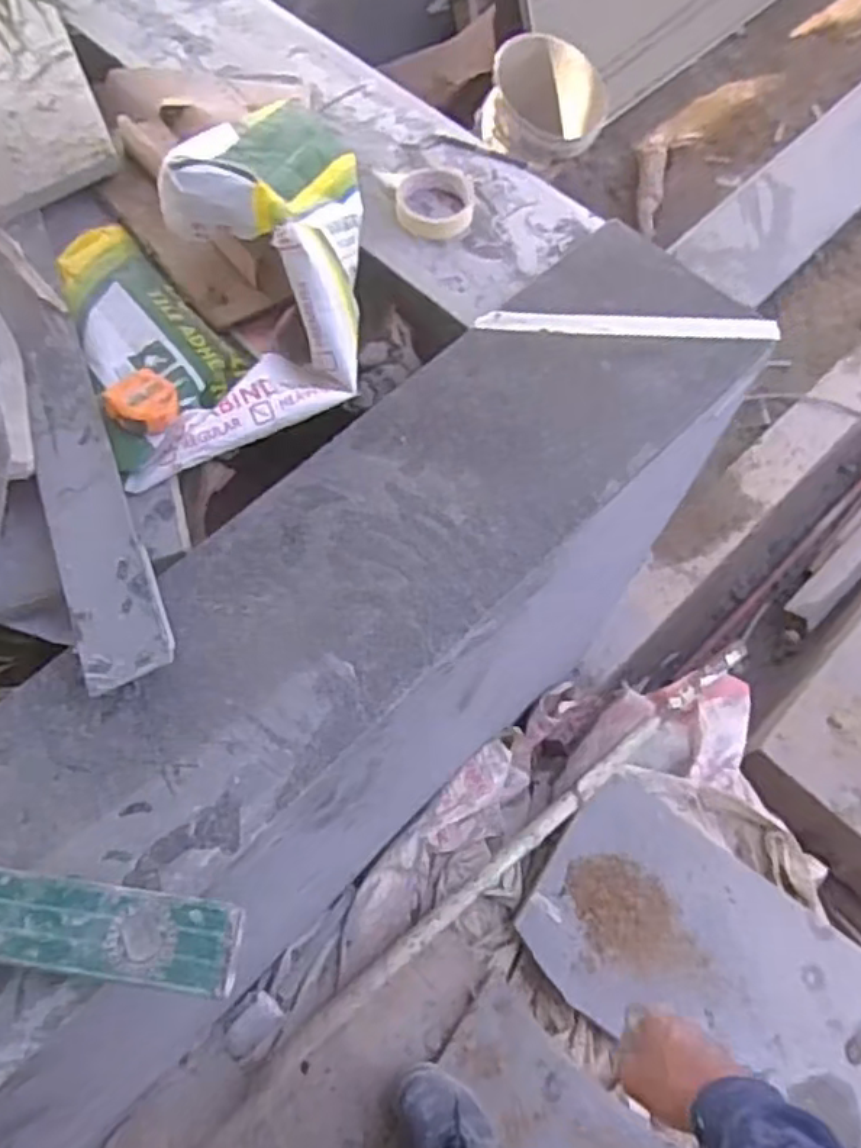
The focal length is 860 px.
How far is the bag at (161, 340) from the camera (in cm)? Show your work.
Edges: (77, 330), (363, 207)
Actual size ≈ 29.6 cm
Apparent size = √((363 − 77)² + (330 − 207)²) = 311 px
Depth = focal length × actual size ÷ apparent size = 860 × 29.6 ÷ 311 = 81.9 cm
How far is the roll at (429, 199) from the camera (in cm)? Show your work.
Edges: (392, 203), (476, 203)
Actual size ≈ 9.2 cm
Apparent size = 476 − 392 = 84 px
Depth = focal length × actual size ÷ apparent size = 860 × 9.2 ÷ 84 = 94.2 cm
